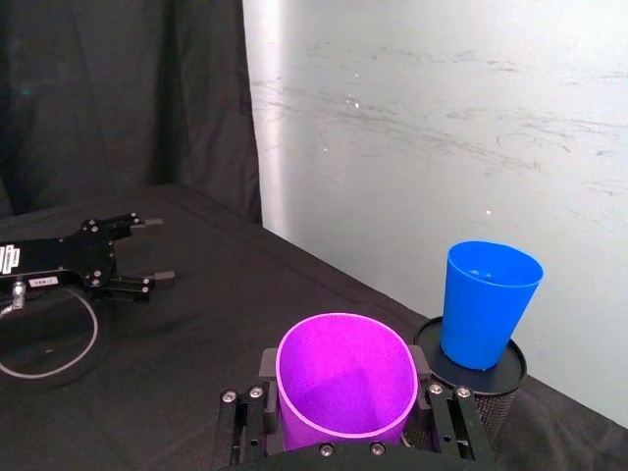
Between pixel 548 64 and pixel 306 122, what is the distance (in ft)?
1.720

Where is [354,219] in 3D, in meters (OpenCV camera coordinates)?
(0.099, -0.040, 0.931)

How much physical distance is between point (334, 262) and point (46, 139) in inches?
27.19

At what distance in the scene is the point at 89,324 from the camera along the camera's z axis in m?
0.449

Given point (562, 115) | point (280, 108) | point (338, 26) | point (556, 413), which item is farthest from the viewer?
point (280, 108)

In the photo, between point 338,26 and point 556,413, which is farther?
point 338,26

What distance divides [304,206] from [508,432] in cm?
77.5

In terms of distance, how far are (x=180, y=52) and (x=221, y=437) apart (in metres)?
0.860

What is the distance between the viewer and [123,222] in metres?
0.410

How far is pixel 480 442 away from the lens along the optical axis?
12.0 cm

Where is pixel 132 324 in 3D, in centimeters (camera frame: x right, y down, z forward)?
(-21.4, 10.5, 45.5)

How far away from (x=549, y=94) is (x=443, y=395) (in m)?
0.589

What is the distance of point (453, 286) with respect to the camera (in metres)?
0.268

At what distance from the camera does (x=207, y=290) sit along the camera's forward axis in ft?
1.709

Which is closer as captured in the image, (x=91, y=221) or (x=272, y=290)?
(x=91, y=221)

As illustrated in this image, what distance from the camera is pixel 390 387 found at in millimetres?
160

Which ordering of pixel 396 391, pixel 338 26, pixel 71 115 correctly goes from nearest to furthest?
1. pixel 396 391
2. pixel 71 115
3. pixel 338 26

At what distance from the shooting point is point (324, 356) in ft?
0.552

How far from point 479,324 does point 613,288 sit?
0.477 meters

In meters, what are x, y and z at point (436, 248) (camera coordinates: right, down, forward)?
(0.252, 0.026, 0.794)

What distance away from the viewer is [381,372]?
0.163m

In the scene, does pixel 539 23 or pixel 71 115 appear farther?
pixel 71 115

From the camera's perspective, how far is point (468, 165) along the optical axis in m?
0.689
